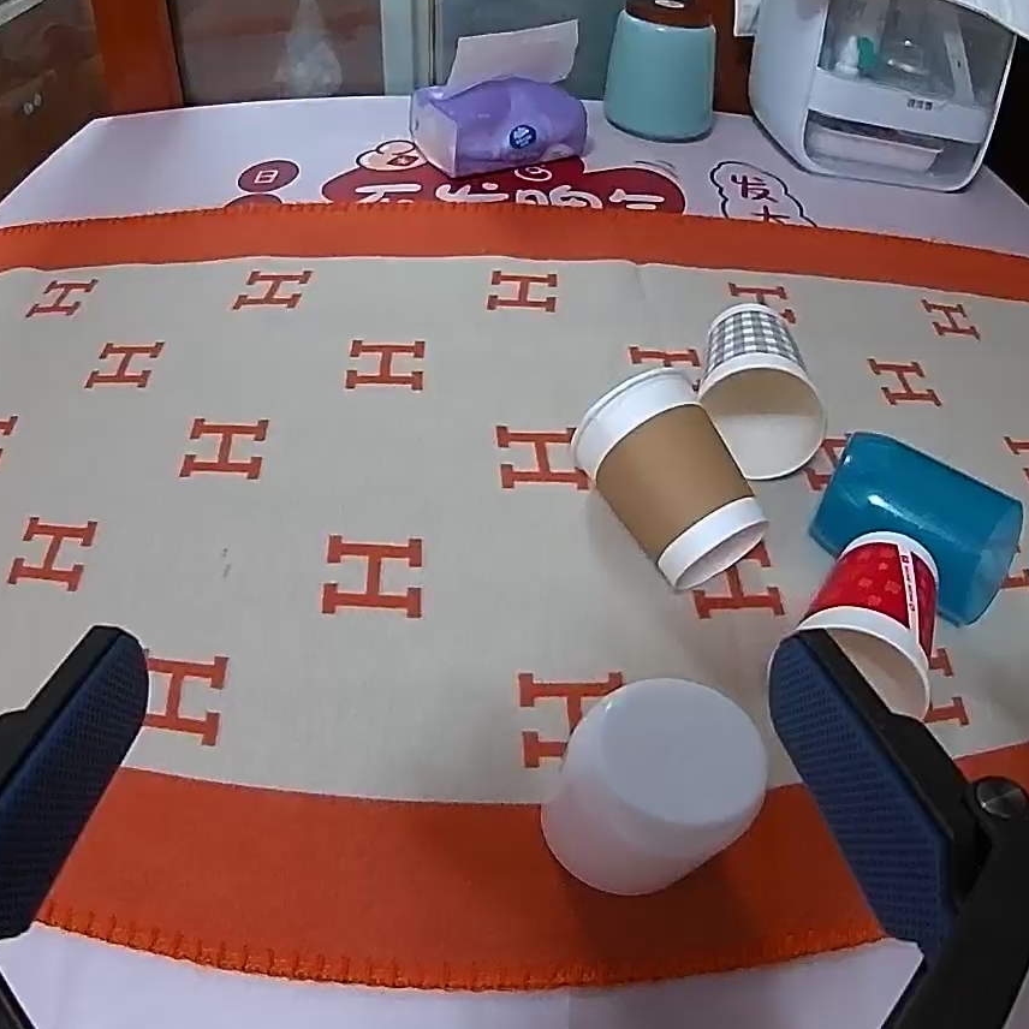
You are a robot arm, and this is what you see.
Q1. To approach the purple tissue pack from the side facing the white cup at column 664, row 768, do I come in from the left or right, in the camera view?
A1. right

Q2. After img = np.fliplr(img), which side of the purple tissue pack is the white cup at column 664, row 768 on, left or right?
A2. left

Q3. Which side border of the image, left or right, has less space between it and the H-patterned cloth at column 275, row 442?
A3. left

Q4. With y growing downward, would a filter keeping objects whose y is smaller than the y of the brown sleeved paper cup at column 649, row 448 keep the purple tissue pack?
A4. yes

